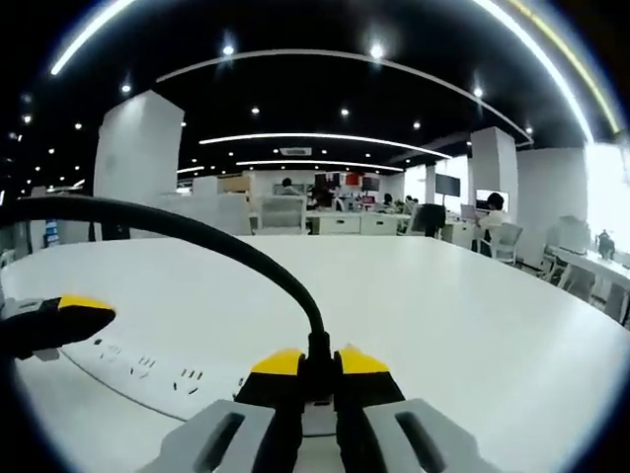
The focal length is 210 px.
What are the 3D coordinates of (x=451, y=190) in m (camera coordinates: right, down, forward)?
(2.454, -0.877, 3.130)

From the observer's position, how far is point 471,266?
1.210 feet

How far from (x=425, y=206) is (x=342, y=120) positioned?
314.9 centimetres

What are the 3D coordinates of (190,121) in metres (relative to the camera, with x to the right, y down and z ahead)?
(-2.649, -2.489, 3.385)

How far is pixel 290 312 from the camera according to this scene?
20.9cm

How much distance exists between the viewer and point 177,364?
109mm

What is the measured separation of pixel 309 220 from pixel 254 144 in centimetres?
350.8

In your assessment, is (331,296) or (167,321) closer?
(167,321)

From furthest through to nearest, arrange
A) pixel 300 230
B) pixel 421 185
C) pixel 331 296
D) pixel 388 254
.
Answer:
pixel 421 185 → pixel 300 230 → pixel 388 254 → pixel 331 296

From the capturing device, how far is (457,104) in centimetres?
251.4

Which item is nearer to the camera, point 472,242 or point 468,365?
point 468,365

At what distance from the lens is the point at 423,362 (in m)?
0.124

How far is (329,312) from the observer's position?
8.25 inches

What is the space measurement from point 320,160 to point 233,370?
17.517ft

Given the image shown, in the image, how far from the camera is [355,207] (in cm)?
298.2

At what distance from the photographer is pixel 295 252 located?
1.552 ft

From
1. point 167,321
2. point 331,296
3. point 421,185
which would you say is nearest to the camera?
point 167,321

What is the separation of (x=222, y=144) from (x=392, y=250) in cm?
524.8

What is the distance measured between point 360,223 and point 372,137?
3674 millimetres

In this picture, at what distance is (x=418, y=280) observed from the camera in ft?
0.968

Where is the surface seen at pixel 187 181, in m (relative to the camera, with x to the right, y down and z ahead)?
(-3.559, -1.595, 4.919)

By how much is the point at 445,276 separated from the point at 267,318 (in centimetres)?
29.9

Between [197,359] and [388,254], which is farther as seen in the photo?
[388,254]
